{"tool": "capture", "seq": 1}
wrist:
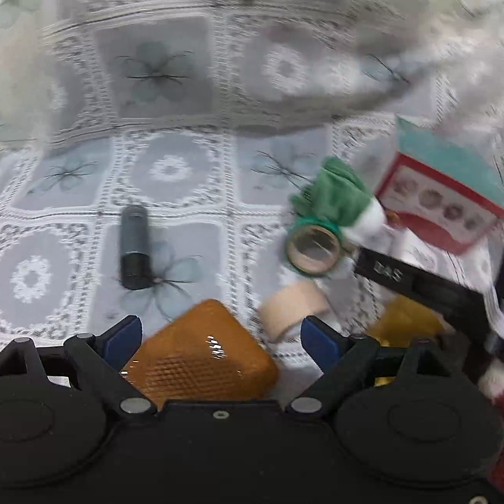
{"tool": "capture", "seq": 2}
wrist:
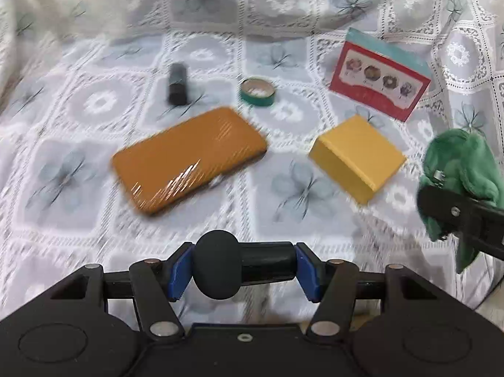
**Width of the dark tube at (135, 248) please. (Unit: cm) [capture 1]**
Something like 2.5 cm.

